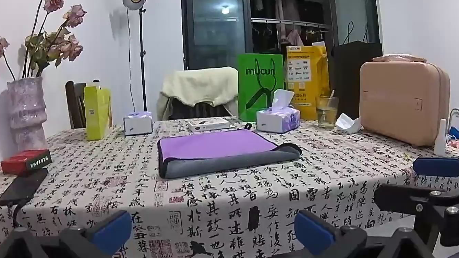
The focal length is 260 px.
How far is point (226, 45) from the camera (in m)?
2.44
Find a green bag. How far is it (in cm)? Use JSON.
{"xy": [259, 71], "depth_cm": 96.6}
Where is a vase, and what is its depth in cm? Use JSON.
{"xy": [27, 105], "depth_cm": 61.2}
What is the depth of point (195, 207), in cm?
36.9
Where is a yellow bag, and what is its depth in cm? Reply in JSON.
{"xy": [307, 77], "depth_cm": 97.0}
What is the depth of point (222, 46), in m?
2.44
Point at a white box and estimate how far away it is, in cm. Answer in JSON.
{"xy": [135, 122], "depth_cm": 83.9}
